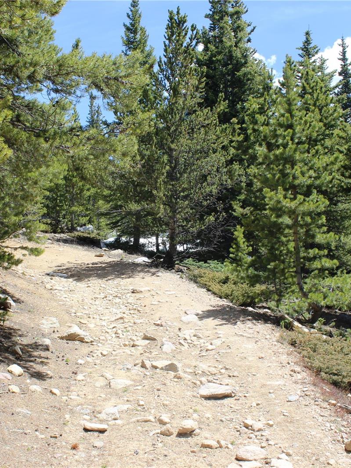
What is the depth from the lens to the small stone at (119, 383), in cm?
694.9
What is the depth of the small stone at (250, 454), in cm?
497.3
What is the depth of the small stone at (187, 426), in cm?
544.5
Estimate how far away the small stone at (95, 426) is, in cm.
538.3
